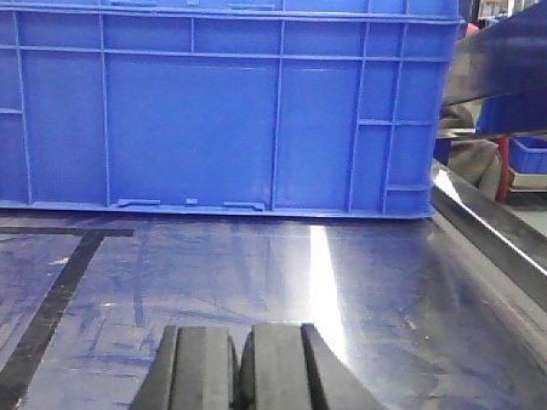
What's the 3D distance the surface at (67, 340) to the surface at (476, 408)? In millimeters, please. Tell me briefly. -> It comes to 210 mm.
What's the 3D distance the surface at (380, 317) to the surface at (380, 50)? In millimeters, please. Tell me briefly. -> It comes to 229 mm.
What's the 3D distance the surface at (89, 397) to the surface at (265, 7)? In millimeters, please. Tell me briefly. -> It comes to 326 mm.
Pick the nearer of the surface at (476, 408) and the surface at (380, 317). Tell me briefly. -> The surface at (476, 408).
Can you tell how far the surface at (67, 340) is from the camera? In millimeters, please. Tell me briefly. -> Somewhere near 320 mm.
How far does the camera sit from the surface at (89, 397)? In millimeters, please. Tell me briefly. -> The camera is 275 mm from the surface at (89, 397).
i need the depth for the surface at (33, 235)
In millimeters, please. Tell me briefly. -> 459 mm from the camera.
